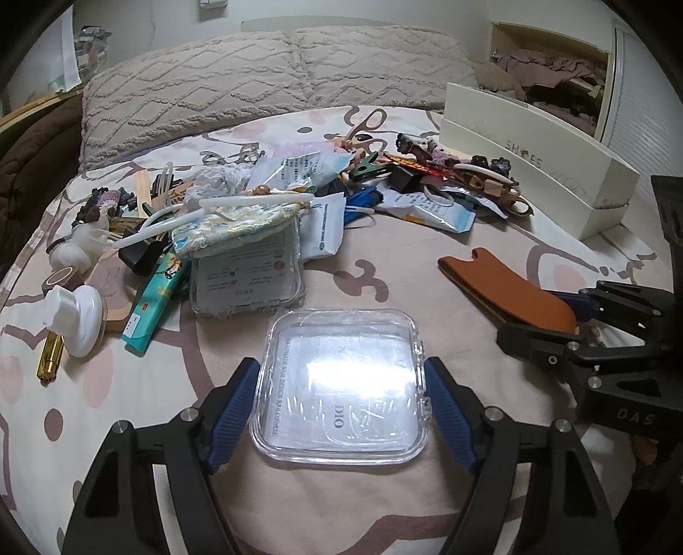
Input: what is distance of the bed cover @ (385, 264) to the camera
Answer in a sentence.
Output: From the viewpoint of this photo, the bed cover @ (385, 264) is 16.9 centimetres away.
Input: what is distance of the white shoe box @ (533, 170) to the camera
Answer in a sentence.
Output: From the viewpoint of this photo, the white shoe box @ (533, 170) is 23.7 centimetres away.
Input: what is distance of the knitted pillow @ (278, 71) to the camera
Answer in a sentence.
Output: From the viewpoint of this photo, the knitted pillow @ (278, 71) is 50.0 centimetres away.
Input: what is distance of pixel (322, 134) to the camera
Answer in a sentence.
Output: From the viewpoint of this photo, pixel (322, 134) is 35.8 centimetres away.
Input: what is distance of pixel (261, 100) to the camera
Answer in a sentence.
Output: From the viewpoint of this photo, pixel (261, 100) is 49.7 centimetres away.
